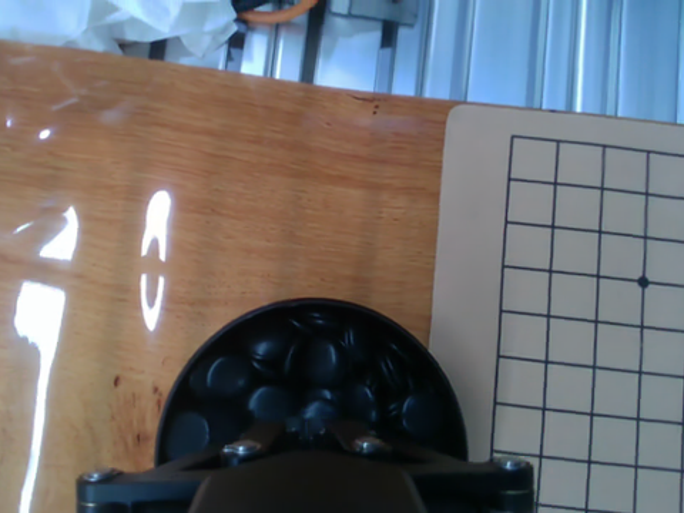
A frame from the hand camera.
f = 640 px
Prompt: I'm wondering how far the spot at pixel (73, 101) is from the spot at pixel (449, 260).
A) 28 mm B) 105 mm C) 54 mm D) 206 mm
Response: D)

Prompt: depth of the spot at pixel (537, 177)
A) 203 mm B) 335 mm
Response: B)

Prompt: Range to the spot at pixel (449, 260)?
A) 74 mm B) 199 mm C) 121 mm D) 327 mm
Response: D)

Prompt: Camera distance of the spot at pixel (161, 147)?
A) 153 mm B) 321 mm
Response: B)

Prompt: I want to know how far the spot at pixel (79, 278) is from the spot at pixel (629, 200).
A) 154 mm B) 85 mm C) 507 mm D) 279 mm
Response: D)

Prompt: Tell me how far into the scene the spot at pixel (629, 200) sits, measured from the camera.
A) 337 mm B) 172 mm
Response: A)

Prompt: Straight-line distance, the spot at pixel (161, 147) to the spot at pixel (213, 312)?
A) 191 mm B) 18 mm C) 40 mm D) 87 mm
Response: D)

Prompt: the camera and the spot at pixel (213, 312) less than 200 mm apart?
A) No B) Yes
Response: A)

